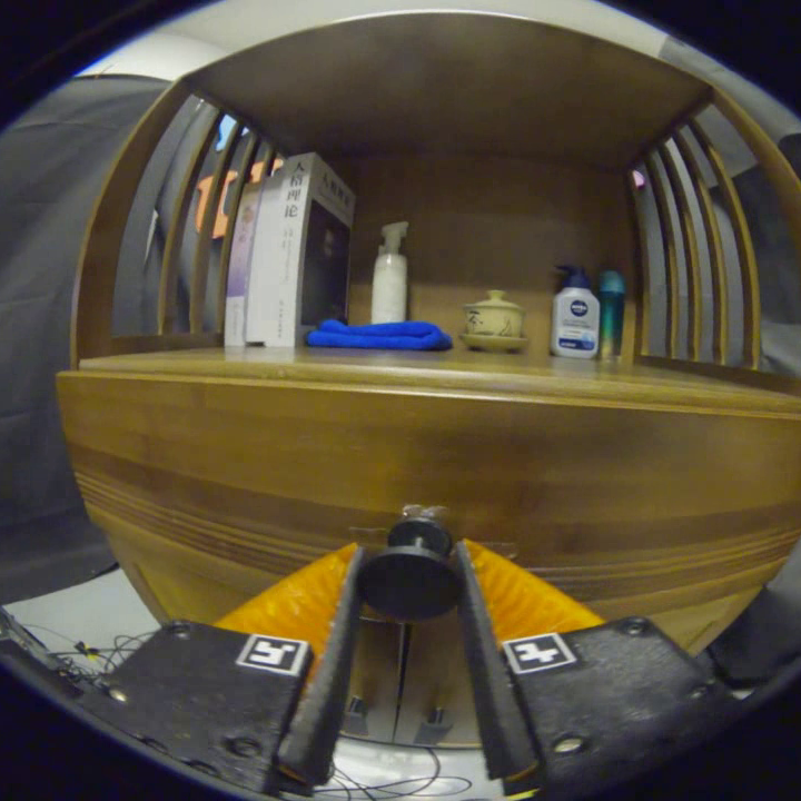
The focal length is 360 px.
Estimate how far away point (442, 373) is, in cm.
14.7
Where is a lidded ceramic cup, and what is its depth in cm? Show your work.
Pixel: (494, 320)
Edge pixels: (465, 319), (523, 323)
Apparent size = √((523 - 465)² + (323 - 319)²) = 58 px
Physical size ≈ 6.9 cm
Depth = focal length · physical size / apparent size = 360 · 6.9 / 58 = 42.8 cm
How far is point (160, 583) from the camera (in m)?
0.193
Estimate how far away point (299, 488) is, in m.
0.151
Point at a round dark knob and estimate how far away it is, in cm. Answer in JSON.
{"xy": [411, 576], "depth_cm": 10.6}
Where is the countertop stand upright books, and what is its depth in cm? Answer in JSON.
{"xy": [287, 250], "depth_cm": 32.8}
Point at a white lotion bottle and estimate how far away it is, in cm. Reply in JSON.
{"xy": [575, 314], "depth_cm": 41.4}
